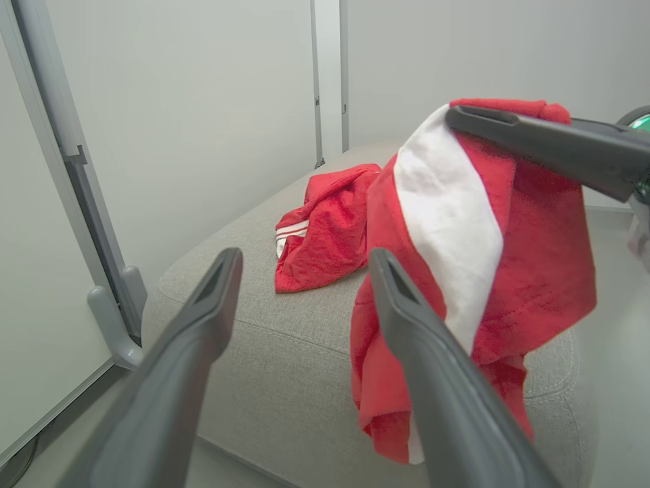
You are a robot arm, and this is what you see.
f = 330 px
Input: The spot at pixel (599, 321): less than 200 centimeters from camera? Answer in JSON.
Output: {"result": true}
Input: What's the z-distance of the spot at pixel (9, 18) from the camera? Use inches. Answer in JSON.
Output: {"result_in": 17.0}
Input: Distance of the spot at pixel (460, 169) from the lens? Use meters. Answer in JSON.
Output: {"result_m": 0.149}
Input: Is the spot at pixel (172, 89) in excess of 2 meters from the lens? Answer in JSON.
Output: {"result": false}
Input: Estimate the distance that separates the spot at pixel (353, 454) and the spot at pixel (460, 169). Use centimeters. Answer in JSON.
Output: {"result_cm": 31.9}
